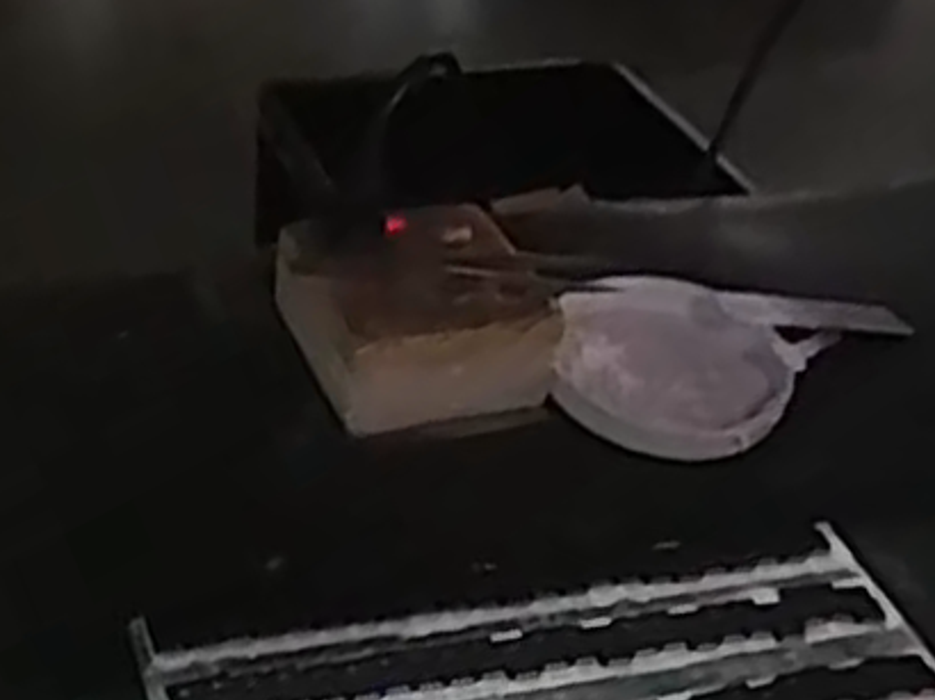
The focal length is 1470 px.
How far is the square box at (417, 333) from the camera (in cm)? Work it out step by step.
Endpoints: (278, 311), (561, 313)
True size ≈ 11.0 cm
Apparent size = √((561 − 278)² + (313 − 311)²) = 283 px
Depth = focal length × true size / apparent size = 1470 × 11.0 / 283 = 57.1 cm
